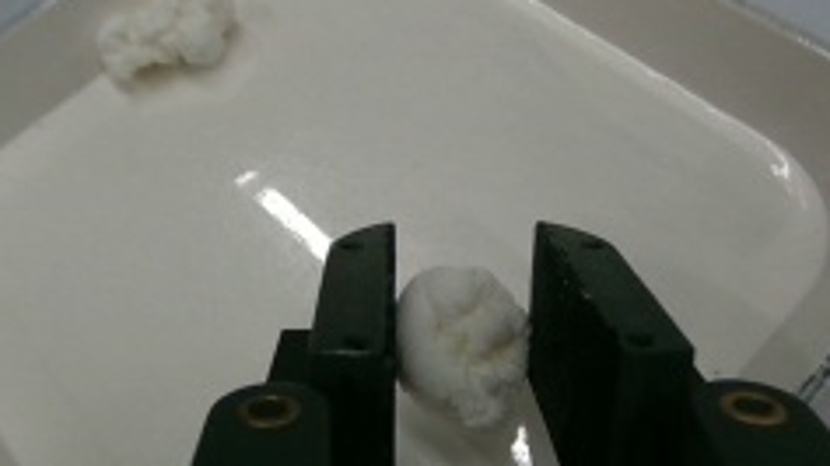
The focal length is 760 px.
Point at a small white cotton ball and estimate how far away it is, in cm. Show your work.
Position in the image: (460, 317)
Edge pixels: (462, 271), (462, 418)
Size in pixels = 418 - 271 = 147 px
Real size ≈ 1.8 cm
Depth = focal length × real size / size in pixels = 760 × 1.8 / 147 = 9.3 cm
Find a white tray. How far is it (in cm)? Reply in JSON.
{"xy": [488, 78], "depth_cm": 14.9}
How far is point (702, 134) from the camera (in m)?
0.135
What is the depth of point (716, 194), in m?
0.129
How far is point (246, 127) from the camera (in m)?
0.152
